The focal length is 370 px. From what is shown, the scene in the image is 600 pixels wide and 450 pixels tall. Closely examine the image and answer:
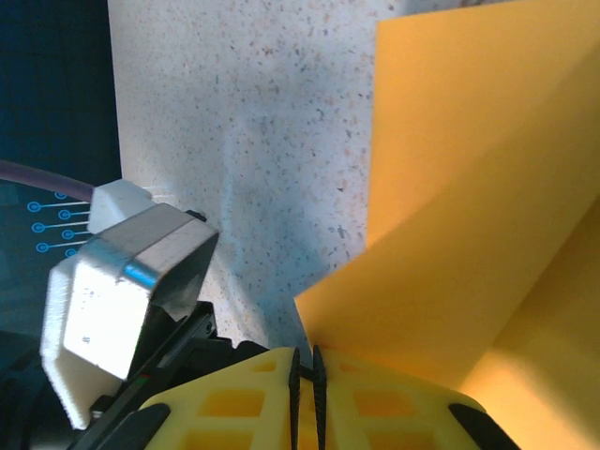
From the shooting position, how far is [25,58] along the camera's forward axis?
497 millimetres

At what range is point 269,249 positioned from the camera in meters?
0.193

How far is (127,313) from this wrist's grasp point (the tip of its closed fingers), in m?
0.049

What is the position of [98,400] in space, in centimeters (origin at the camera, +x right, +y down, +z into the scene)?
(-7.2, 6.1, 12.8)

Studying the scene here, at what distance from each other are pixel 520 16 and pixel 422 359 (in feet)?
0.295

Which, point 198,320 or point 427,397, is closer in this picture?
point 427,397

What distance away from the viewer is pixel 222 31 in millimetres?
203

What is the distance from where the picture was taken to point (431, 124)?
10.1 cm

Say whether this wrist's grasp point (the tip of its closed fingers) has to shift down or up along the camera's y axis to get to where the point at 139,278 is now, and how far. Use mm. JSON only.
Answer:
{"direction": "up", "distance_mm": 22}

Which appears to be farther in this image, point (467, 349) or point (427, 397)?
point (467, 349)

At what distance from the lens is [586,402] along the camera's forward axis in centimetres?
8.0

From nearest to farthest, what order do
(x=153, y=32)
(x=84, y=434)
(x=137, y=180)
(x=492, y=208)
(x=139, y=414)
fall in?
1. (x=139, y=414)
2. (x=492, y=208)
3. (x=84, y=434)
4. (x=153, y=32)
5. (x=137, y=180)

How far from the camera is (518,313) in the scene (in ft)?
0.296

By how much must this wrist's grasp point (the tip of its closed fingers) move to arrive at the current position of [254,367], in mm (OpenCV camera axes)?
(-11, -5, -16)

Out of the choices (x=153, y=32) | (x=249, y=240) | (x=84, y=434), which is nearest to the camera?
(x=84, y=434)

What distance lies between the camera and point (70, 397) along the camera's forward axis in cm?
11.9

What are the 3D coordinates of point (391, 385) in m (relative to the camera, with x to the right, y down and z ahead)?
(0.017, 0.030, 0.069)

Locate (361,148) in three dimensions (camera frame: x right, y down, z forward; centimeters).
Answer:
(2.0, -2.7, 12.5)

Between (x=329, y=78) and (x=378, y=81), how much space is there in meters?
0.027

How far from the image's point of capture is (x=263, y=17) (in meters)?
0.165

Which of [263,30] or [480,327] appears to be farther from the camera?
[263,30]

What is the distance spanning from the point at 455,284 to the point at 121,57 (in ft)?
1.663

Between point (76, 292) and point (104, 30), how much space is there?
0.565 m

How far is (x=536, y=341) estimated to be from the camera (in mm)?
87

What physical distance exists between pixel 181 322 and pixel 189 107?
0.549 ft

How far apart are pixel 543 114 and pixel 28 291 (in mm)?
771

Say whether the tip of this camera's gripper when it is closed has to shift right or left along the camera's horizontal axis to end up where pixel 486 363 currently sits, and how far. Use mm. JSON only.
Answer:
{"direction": "right", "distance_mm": 48}
